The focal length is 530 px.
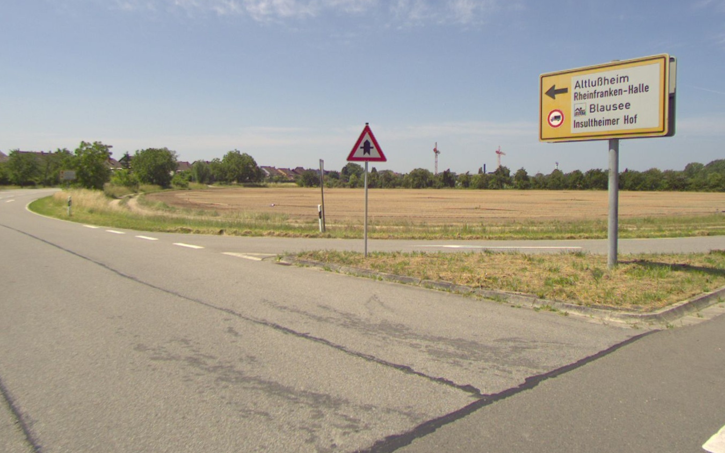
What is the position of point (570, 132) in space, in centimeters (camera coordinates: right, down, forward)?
(379, -165, 986)

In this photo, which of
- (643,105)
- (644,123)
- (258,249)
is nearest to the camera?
(643,105)

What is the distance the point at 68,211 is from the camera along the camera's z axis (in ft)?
98.1

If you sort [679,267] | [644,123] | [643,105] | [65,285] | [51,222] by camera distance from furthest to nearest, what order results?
[51,222], [644,123], [679,267], [643,105], [65,285]

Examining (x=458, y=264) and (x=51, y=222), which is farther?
(x=51, y=222)

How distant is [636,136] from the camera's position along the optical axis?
35.0 ft

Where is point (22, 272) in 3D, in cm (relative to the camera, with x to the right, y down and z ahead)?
(-609, 79, 932)

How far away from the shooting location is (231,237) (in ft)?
58.0

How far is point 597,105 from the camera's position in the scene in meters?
11.3

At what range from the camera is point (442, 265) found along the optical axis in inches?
390

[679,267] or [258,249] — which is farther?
[258,249]

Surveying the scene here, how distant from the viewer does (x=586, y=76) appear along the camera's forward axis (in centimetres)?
957

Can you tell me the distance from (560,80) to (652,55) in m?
1.55

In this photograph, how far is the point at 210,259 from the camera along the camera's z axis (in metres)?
11.6

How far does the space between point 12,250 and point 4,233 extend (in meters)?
5.47

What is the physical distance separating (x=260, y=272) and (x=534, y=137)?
5.73 metres

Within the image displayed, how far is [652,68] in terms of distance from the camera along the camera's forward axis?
8.78 m

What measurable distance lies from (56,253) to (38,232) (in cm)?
707

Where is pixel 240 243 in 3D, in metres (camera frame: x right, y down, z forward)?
(-3.50, 0.47, 15.20)

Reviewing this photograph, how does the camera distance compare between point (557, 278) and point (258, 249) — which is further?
point (258, 249)

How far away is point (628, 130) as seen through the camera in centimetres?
1079

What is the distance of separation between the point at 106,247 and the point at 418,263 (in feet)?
28.0

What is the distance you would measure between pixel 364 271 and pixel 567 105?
4.73 metres
